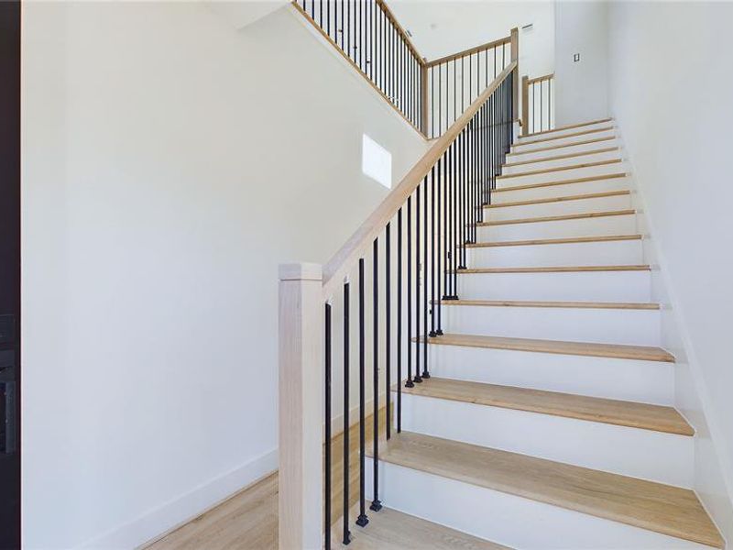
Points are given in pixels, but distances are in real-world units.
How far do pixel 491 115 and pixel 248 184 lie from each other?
2.03 m

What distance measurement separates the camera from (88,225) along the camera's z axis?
147 centimetres

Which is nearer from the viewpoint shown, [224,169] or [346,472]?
[346,472]

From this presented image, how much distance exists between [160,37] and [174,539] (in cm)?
206

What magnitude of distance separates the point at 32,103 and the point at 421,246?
11.5 ft

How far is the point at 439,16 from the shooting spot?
5.21m

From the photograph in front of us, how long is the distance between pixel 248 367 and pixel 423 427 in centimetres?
99

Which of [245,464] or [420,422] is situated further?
[245,464]

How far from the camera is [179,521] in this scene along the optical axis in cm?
174

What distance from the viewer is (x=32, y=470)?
1.31 meters

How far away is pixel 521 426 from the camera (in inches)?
54.6

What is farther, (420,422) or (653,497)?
(420,422)

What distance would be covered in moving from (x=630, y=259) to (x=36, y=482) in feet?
8.46

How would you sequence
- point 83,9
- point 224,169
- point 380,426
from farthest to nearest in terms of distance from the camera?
point 380,426, point 224,169, point 83,9

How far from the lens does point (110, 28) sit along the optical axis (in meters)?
1.53

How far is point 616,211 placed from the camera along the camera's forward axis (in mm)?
2223

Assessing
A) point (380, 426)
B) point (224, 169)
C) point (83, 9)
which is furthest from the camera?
point (380, 426)

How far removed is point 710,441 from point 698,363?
0.78 ft

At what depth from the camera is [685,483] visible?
3.83 ft

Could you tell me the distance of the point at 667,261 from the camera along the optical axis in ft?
5.09

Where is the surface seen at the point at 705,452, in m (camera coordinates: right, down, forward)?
(0.93, 0.49, 1.08)

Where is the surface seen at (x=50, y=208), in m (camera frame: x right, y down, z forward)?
(-1.04, -0.22, 1.37)

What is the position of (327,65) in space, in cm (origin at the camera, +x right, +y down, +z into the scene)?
(-26, -141, 273)
